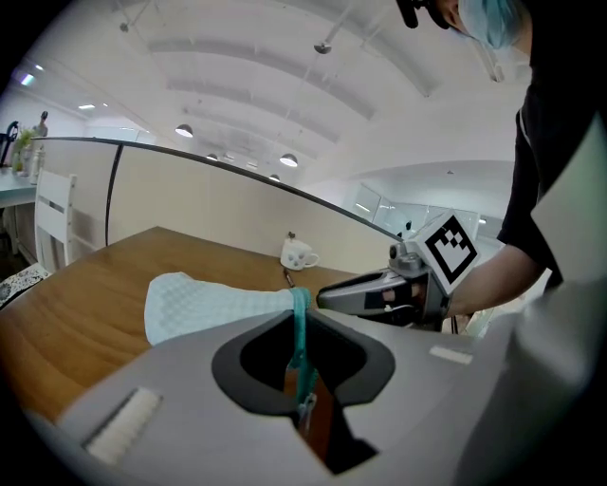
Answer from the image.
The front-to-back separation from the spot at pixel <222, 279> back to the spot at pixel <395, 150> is 1777 millimetres.
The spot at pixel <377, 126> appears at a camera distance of 2443 millimetres.
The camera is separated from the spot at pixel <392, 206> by 4163 millimetres.
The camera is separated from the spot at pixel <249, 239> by 501 millimetres.
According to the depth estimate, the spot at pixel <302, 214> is 546 millimetres from the camera.
